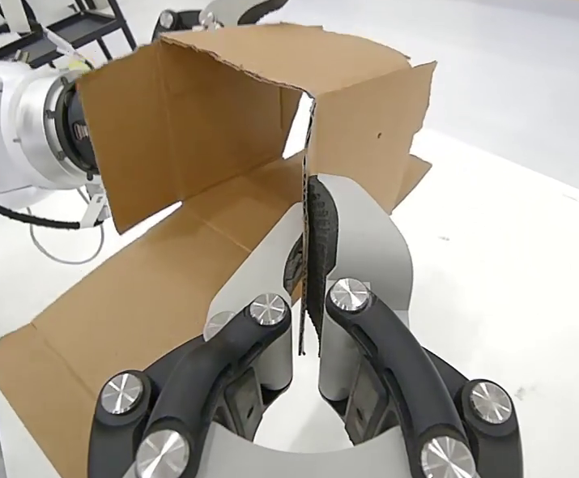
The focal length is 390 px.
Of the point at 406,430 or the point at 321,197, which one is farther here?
the point at 321,197

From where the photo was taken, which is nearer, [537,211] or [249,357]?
[249,357]

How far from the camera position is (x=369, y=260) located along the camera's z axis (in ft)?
0.320

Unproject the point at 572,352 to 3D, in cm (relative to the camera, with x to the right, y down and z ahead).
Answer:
(22.5, 9.3, 30.1)

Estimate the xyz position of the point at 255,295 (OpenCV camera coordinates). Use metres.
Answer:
(-0.009, 0.013, 0.095)

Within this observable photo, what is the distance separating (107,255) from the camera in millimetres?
507

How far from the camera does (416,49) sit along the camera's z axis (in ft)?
6.615

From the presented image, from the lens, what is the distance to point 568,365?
296mm

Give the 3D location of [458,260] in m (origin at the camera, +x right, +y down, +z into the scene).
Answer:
(0.164, 0.023, 0.380)

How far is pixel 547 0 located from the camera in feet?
6.743

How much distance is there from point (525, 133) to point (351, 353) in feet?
5.440

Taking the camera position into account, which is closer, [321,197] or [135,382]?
[135,382]

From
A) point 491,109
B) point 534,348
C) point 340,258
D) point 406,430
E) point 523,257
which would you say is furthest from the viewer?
point 491,109

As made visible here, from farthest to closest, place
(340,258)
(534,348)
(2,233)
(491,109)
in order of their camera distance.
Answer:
(491,109) > (2,233) > (534,348) > (340,258)

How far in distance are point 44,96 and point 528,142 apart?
62.08 inches

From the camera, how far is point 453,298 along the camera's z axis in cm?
35.8

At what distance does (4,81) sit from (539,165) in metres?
1.507

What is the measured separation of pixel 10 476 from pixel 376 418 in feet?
1.344

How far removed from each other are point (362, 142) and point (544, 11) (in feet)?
8.675

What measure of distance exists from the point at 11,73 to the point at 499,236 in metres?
0.420

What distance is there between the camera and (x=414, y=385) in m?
0.070

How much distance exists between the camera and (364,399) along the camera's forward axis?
0.280ft

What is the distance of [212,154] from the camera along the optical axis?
0.239m
